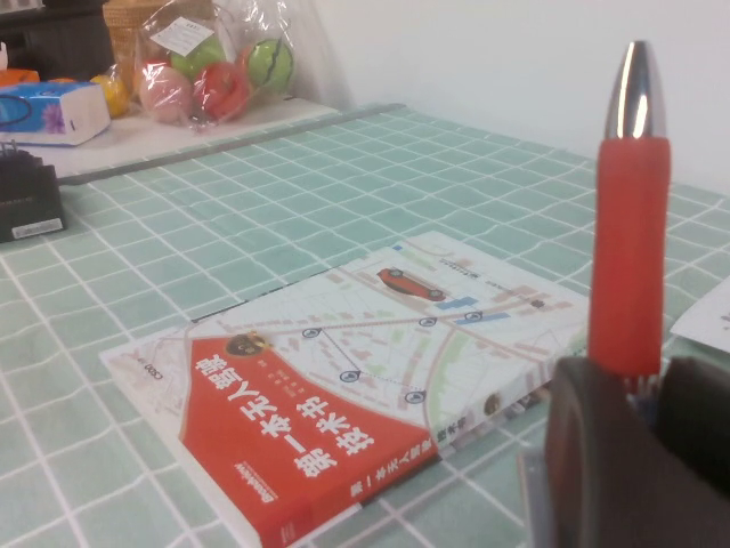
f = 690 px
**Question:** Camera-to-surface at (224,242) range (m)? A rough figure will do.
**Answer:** 0.58

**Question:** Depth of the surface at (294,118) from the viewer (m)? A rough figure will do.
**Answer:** 0.96

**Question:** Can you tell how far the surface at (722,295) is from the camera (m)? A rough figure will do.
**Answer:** 0.48

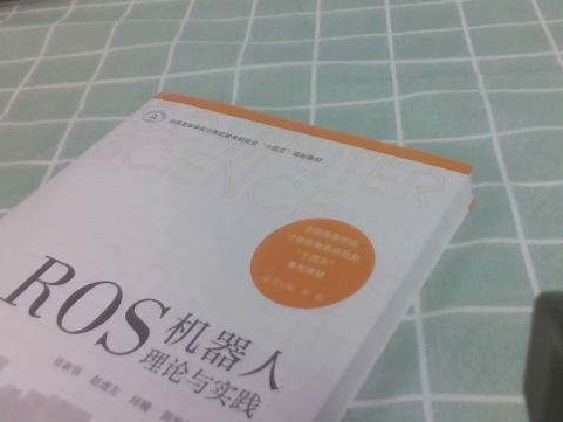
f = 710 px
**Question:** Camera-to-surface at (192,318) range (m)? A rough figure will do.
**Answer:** 0.27

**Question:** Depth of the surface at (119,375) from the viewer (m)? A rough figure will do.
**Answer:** 0.26

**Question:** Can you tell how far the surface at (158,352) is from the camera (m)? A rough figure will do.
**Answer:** 0.26

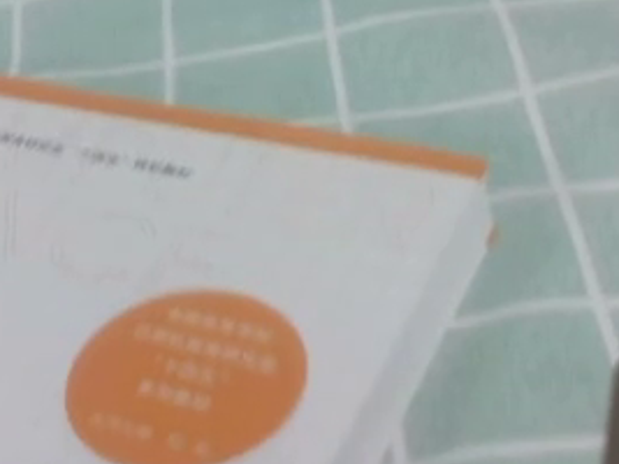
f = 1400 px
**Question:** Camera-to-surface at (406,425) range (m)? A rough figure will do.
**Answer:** 0.30

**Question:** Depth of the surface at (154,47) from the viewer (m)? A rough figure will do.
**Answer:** 0.41

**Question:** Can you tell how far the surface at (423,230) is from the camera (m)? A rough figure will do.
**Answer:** 0.32

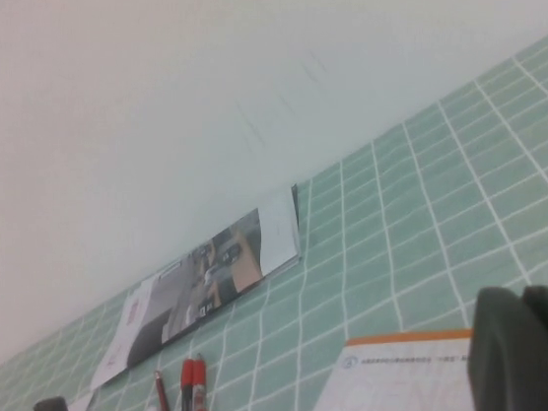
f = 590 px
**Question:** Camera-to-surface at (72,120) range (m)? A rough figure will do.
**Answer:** 0.80

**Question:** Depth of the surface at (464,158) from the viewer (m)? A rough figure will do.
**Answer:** 0.59

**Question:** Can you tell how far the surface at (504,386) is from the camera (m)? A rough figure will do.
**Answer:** 0.10

